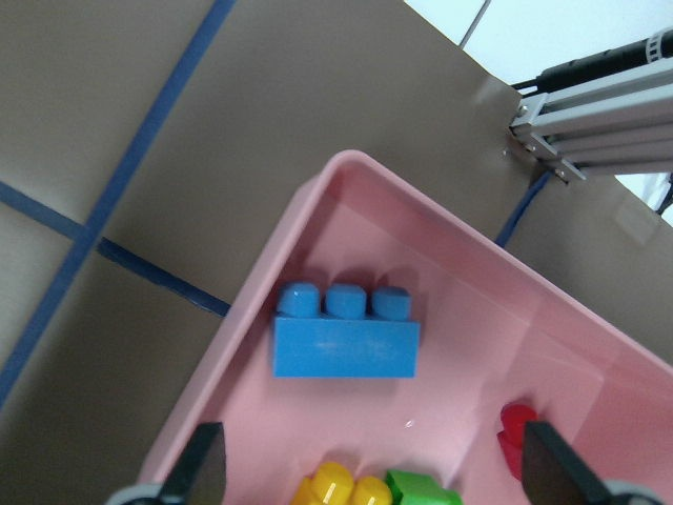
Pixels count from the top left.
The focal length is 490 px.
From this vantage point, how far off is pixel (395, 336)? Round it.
32 centimetres
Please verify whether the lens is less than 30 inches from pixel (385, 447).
Yep
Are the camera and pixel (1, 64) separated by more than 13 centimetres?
Yep
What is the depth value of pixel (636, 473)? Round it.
36 centimetres
